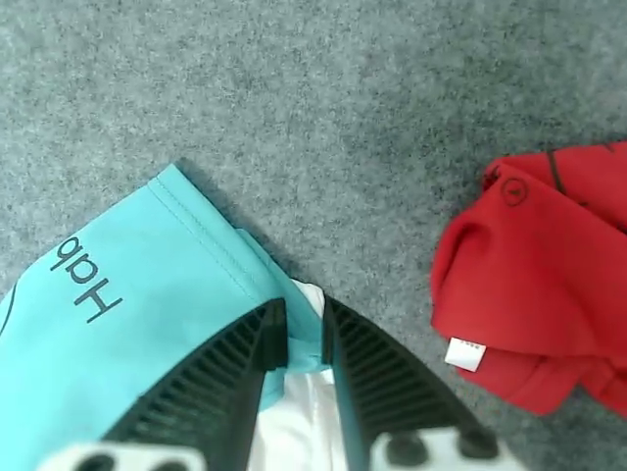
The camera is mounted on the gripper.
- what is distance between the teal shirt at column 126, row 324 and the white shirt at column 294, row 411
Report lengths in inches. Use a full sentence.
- distance from the teal shirt at column 126, row 324 to the white shirt at column 294, row 411 is roughly 3.4 in
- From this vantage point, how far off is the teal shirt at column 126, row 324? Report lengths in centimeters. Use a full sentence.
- Relative to the camera, the teal shirt at column 126, row 324 sits at a depth of 20.4 cm.
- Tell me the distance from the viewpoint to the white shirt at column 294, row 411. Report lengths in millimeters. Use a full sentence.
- In this image, the depth of the white shirt at column 294, row 411 is roughly 207 mm.
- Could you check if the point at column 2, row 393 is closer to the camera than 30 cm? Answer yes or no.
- yes
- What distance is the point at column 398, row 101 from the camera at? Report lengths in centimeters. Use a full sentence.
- The point at column 398, row 101 sits 22.1 cm from the camera.
